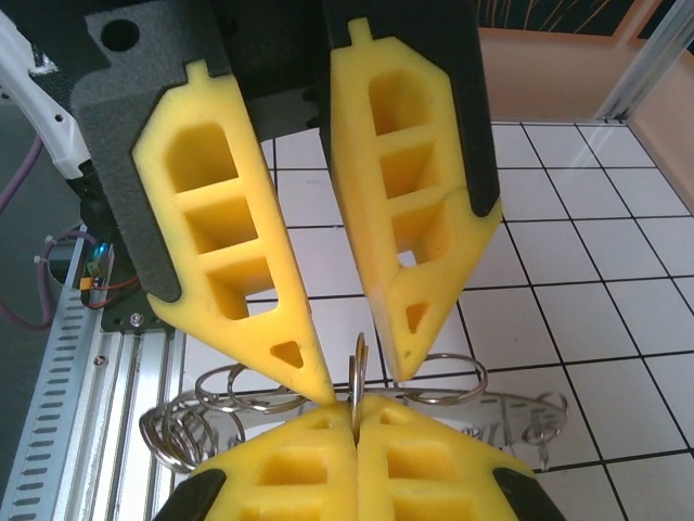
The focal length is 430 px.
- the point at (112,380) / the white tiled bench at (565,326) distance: 485 mm
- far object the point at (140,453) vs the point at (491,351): The point at (491,351)
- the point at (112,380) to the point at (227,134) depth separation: 328 mm
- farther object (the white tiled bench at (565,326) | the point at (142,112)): The white tiled bench at (565,326)
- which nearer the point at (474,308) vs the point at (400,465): The point at (400,465)
